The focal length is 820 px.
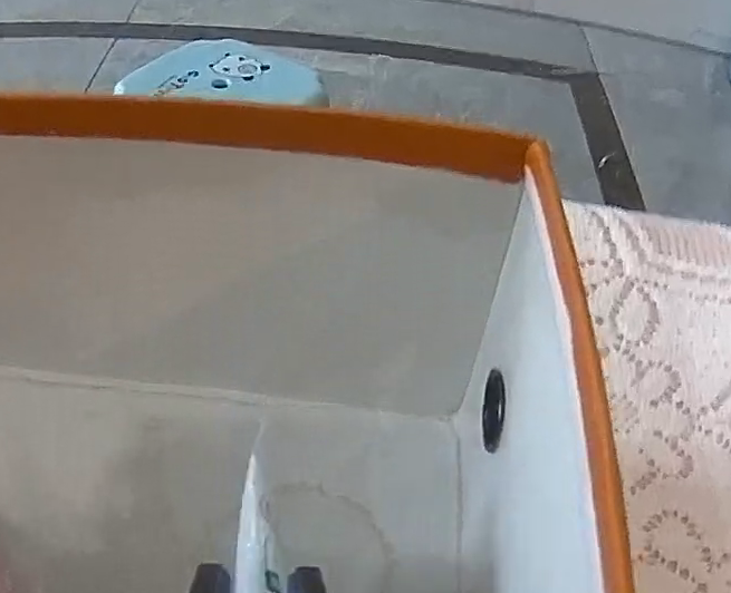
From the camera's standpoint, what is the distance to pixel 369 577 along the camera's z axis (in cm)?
23.2

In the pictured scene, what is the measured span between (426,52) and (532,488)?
1202 mm

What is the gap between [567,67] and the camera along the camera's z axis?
1.32 metres

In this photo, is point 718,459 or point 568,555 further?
point 718,459

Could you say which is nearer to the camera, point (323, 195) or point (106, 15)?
point (323, 195)

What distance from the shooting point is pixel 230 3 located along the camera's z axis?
4.462 feet

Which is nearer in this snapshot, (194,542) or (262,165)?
(262,165)

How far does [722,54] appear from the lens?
4.757ft

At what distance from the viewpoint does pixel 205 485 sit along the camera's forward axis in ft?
0.81

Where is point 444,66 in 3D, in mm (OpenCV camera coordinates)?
(128, -360, 1272)

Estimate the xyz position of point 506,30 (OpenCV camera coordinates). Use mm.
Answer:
(247, -458, 1377)

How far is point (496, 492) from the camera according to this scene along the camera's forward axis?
0.693ft

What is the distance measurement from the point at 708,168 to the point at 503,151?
1086mm

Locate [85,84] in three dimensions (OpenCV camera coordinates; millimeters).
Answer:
(-406, -323, 1165)

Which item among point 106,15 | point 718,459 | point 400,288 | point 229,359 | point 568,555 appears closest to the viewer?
point 568,555

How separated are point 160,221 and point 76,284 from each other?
38 mm

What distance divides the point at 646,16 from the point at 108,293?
1.42 m

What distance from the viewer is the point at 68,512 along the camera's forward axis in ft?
0.77

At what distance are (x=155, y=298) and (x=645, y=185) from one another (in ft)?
3.26

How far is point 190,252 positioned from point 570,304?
0.11m

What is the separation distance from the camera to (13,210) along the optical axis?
0.21m

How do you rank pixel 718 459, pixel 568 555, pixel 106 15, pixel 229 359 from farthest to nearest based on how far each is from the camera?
pixel 106 15 > pixel 718 459 > pixel 229 359 > pixel 568 555

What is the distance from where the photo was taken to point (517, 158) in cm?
20.2
